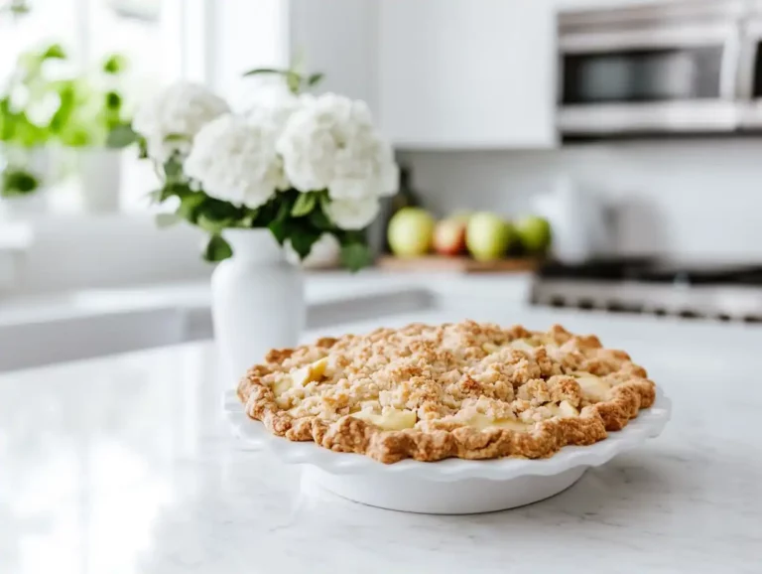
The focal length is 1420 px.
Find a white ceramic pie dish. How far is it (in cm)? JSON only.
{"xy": [446, 473], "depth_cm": 81.2}
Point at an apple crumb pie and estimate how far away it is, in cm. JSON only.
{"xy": [446, 392], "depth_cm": 88.7}
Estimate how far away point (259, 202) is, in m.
1.162
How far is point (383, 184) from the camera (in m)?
1.184
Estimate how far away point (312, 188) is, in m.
1.153
